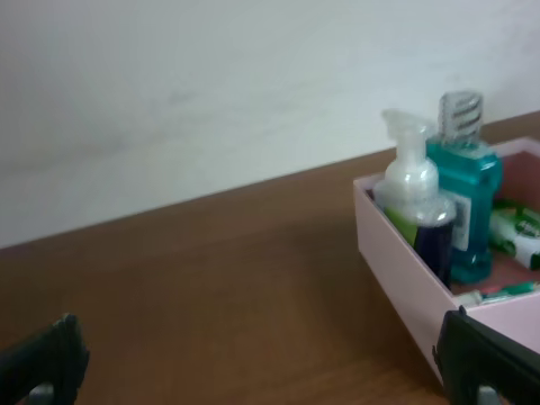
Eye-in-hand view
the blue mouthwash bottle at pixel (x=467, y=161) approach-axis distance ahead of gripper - 20.8cm.
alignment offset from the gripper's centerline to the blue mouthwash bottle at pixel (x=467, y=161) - Right 16.4cm, down 2.6cm.
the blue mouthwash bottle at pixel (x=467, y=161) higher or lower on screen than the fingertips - Higher.
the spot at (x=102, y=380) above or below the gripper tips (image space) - Below.
